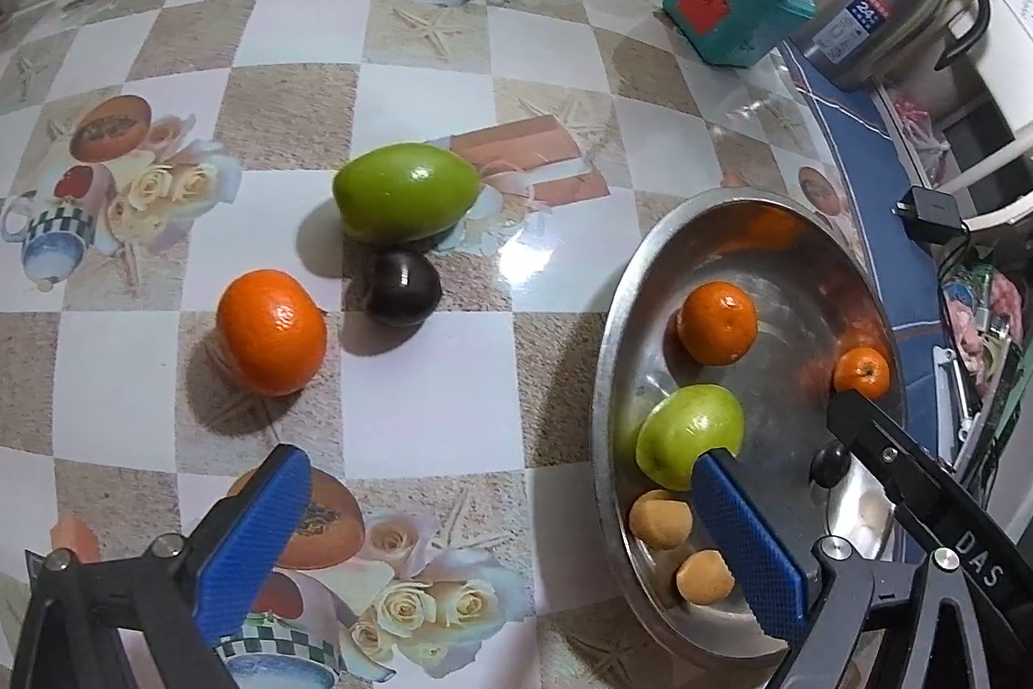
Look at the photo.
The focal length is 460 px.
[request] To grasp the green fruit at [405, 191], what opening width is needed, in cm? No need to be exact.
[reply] 4 cm.
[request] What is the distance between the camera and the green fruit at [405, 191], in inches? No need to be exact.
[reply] 6 in.
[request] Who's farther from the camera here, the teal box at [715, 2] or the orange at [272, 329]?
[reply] The teal box.
